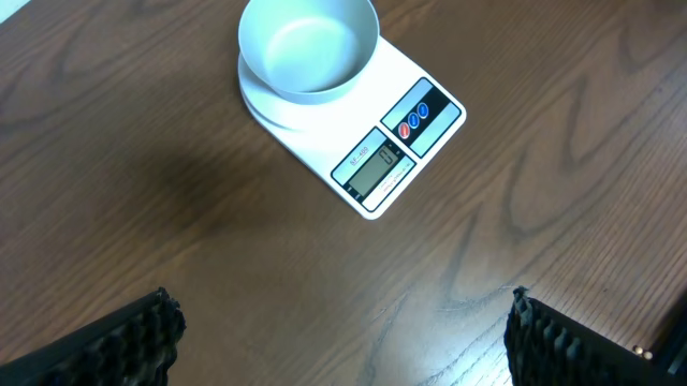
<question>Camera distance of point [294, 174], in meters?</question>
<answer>About 0.355 m</answer>
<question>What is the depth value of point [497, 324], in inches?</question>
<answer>About 12.7 in</answer>
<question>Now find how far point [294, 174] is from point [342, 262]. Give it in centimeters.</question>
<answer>About 10.1 cm</answer>
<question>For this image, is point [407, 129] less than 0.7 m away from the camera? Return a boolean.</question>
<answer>True</answer>
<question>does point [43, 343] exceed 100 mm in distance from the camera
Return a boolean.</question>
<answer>True</answer>
